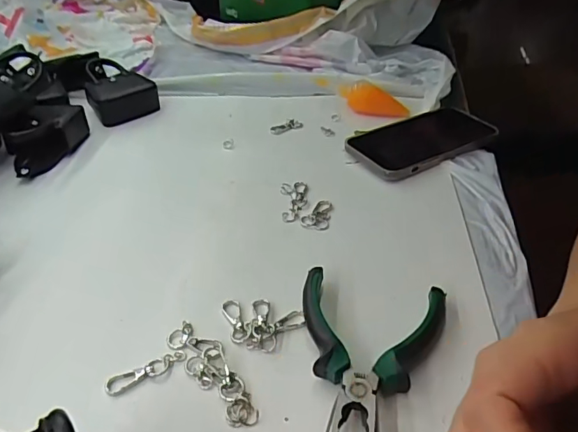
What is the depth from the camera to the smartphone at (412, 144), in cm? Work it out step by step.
Edges: (361, 163), (486, 122)
True size parallel to the image plane ≈ 14.2 cm
Size in pixels = √((486 - 361)² + (163 - 122)²) = 132 px
Focal length ≈ 490 px
Depth = focal length · true size / size in pixels = 490 · 14.2 / 132 = 52.7 cm
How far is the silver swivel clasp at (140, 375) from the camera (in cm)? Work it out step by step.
Edges: (104, 391), (169, 360)
True size parallel to the image plane ≈ 4.6 cm
Size in pixels = √((169 - 104)² + (391 - 360)²) = 72 px
Depth = focal length · true size / size in pixels = 490 · 4.6 / 72 = 31.3 cm
